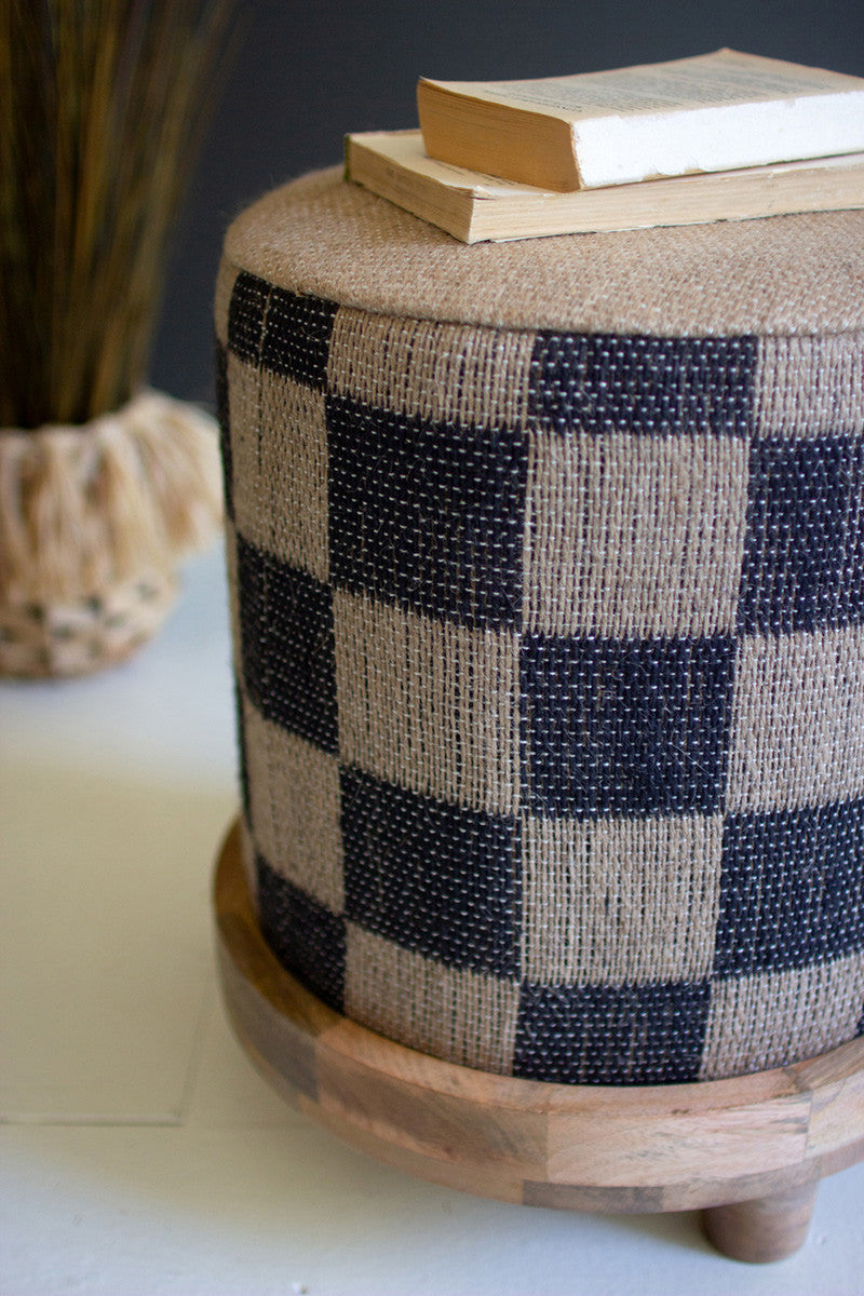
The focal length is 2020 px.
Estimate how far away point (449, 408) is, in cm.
76.4
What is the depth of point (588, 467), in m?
0.754
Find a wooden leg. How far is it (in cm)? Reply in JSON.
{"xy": [761, 1225], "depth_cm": 89.3}
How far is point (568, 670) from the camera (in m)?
0.783
